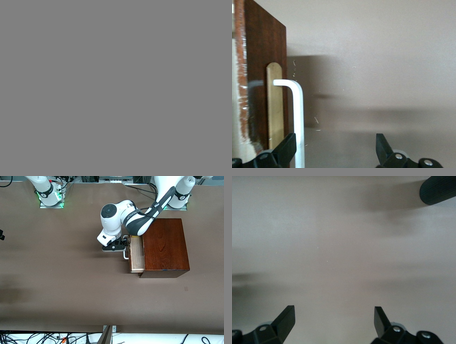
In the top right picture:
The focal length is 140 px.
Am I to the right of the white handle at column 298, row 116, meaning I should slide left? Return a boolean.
True
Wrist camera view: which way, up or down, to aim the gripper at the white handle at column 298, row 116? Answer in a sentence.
In my own camera frame, to point at the white handle at column 298, row 116 I have to go up.
